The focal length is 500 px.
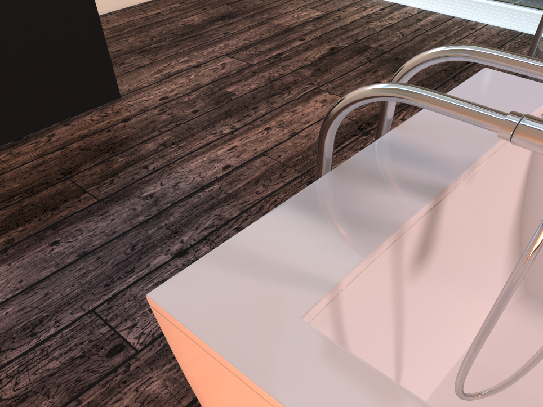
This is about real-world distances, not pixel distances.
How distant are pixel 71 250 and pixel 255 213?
598 millimetres

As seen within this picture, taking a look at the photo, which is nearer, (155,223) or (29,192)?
(155,223)

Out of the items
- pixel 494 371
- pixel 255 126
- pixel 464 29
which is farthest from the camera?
pixel 464 29

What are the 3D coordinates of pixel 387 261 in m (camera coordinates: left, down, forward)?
(-0.14, 0.07, 0.61)

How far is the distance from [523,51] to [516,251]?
85.2 inches

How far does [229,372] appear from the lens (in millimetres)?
482

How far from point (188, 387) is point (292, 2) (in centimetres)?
293

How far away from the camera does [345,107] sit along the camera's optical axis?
2.06ft

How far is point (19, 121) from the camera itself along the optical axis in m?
2.06

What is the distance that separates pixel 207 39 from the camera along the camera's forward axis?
9.66ft

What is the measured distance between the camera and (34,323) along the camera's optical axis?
1344 millimetres

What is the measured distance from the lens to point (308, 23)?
313 cm

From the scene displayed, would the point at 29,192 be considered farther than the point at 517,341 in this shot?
Yes

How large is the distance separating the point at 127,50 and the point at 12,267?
169cm

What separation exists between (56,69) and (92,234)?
0.86m

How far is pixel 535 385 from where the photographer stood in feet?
2.82

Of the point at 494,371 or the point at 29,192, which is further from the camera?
the point at 29,192

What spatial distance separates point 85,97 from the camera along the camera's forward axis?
87.8 inches

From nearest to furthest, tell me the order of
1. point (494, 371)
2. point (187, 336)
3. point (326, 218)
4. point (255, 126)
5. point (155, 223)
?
point (187, 336)
point (326, 218)
point (494, 371)
point (155, 223)
point (255, 126)

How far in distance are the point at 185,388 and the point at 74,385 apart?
0.27m

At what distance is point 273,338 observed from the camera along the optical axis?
1.60ft

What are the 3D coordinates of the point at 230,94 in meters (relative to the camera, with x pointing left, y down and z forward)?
(0.20, -0.51, 2.38)

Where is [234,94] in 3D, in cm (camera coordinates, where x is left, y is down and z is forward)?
(18, -52, 239)
